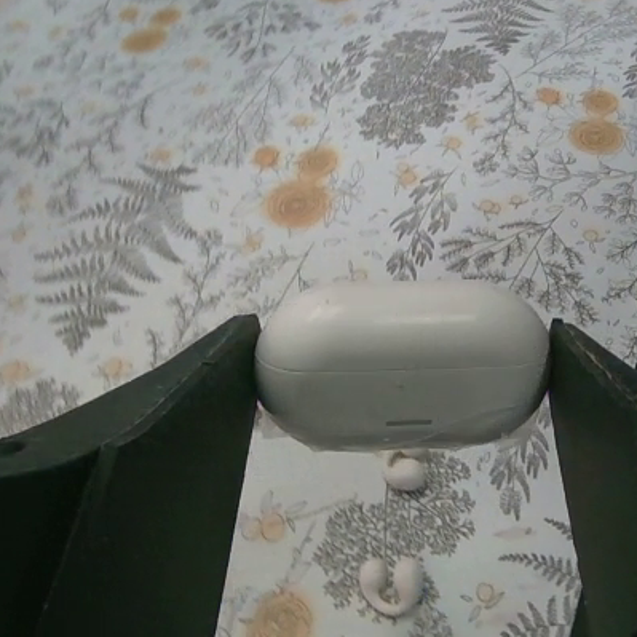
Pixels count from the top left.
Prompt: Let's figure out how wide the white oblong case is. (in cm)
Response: 3.7

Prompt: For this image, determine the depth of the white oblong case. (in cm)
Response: 13.1

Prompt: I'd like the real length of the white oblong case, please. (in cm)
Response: 6.3

